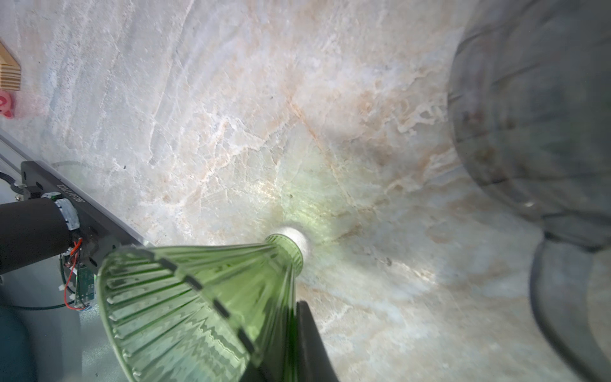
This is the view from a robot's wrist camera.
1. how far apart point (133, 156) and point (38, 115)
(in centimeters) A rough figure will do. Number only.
17
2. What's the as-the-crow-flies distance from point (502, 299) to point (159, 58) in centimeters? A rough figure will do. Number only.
26
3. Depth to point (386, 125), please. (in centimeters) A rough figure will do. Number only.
11
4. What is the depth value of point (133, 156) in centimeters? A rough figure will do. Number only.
20
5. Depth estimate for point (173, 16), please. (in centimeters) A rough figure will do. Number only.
15
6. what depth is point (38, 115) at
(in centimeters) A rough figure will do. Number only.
25
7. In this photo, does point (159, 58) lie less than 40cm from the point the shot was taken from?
yes
